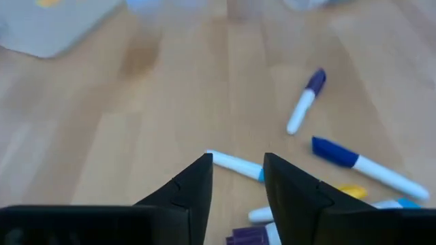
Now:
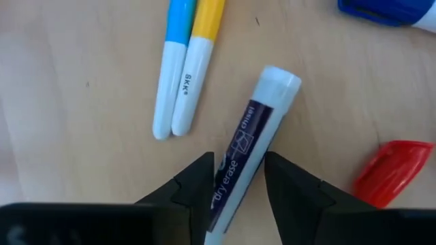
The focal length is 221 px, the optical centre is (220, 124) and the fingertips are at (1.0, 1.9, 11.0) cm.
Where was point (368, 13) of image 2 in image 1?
[327, 157]
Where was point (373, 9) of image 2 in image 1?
[330, 155]
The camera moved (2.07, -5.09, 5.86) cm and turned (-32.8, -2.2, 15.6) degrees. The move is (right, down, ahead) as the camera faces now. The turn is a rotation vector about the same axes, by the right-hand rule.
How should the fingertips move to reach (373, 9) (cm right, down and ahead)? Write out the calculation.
In image 1: (330, 155)
Lens distortion: small
Corrected for the turn = (330, 155) rotated by (32.8, 2.2, -15.6) degrees = (343, -17)
Disparity in x = 343 - 373 = -30 px
Pixels from centre = 343 - 220 = 123 px
Depth = (focal length × move right - pixels from centre × move ahead) / disparity = (221 × 2.07 - 123 × 5.86) / (-30) = (457.47 - 720.78) / (-30) = -263.31 / (-30) = 8.8 cm
Right of the camera = (x - centre x) × depth / focal length = (373 - 220) × 8.8 / 221 = 6.1 cm
Down from the camera = (y - centre y) × depth / focal length = (9 - 124) × 8.8 / 221 = -4.6 cm
Offset = (right, down, depth) - fingertips = (6.1, -4.6, 8.8) - (1.0, 1.9, 11.0) = (5.1, -6.5, -2.2) cm
Between the fingers? no
